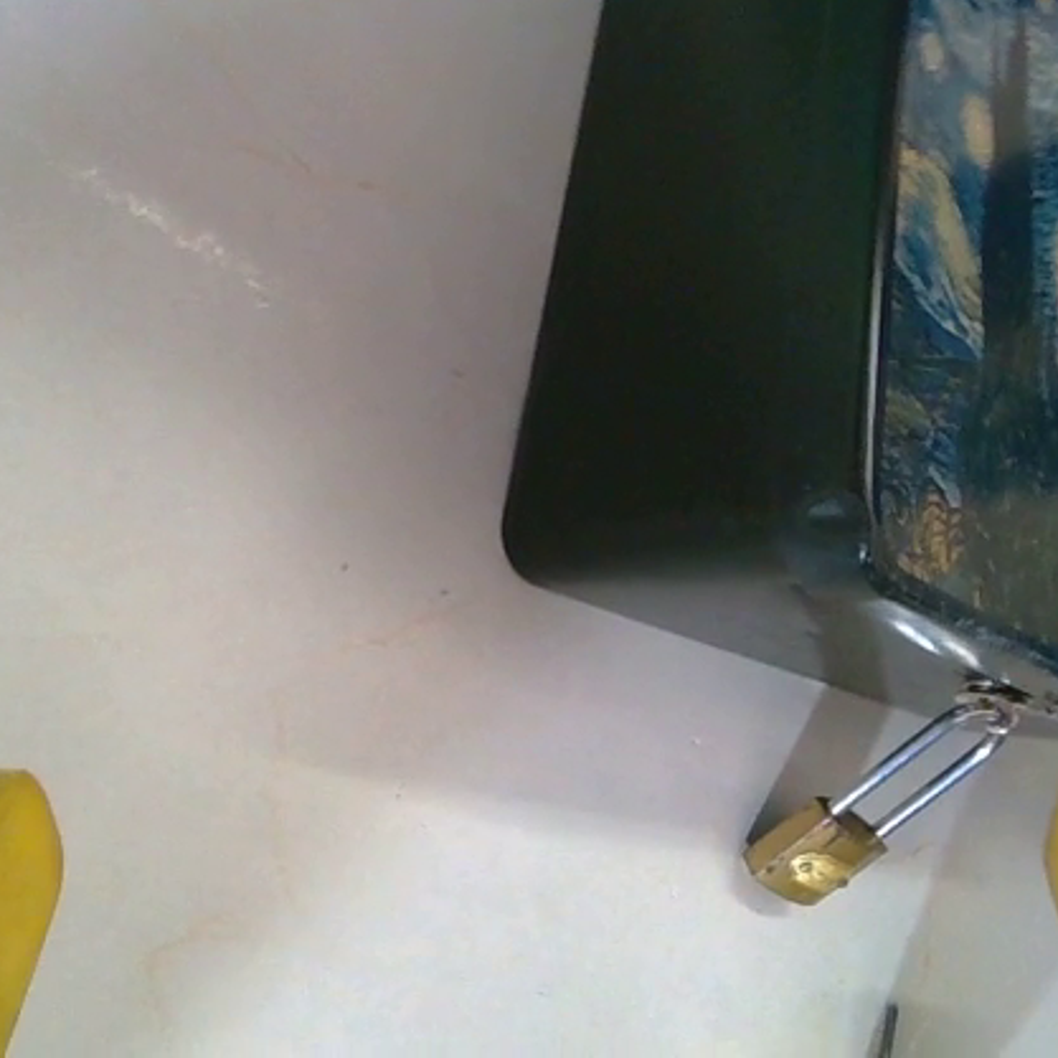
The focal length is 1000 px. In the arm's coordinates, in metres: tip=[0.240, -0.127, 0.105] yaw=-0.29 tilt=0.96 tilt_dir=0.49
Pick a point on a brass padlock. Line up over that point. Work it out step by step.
Brass padlock: pixel (818, 843)
Spot straight below the gripper: (135, 740)
Offset right in the picture ≈ 0.162 m
Offset up in the picture ≈ -0.037 m
Picture right, in the arm's axes = (cos(yaw), sin(yaw)) = (cos(-0.29), sin(-0.29)) = (0.958, -0.286)
Picture up, in the arm's axes = (-sin(yaw), cos(yaw)) = (0.286, 0.958)
Move = offset right × picture right + offset up × picture up = 0.162 × (0.958, -0.286) + (-0.037) × (0.286, 0.958) = (0.145, -0.082) m
New position = tip + move = (0.240, -0.127) + (0.145, -0.082) = (0.385, -0.209) m
Length of the move = √(0.145² + (-0.082)²) = 0.167 m
Lined up to begin with (within 0.02 m)? 0.167 ≥ 0.02, so no
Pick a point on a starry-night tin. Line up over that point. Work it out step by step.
Starry-night tin: pixel (737, 298)
Spot straight below the gripper: (135, 740)
Offset right in the picture ≈ 0.080 m
Offset up in the picture ≈ 0.076 m
Picture right, in the arm's axes = (cos(yaw), sin(yaw)) = (cos(-0.29), sin(-0.29)) = (0.958, -0.286)
Picture up, in the arm's axes = (-sin(yaw), cos(yaw)) = (0.286, 0.958)
Move = offset right × picture right + offset up × picture up = 0.080 × (0.958, -0.286) + 0.076 × (0.286, 0.958) = (0.098, 0.050) m
New position = tip + move = (0.240, -0.127) + (0.098, 0.050) = (0.338, -0.077) m
Length of the move = √(0.098² + 0.050²) = 0.110 m
Lined up to begin with (within 0.02 m)? 0.110 ≥ 0.02, so no
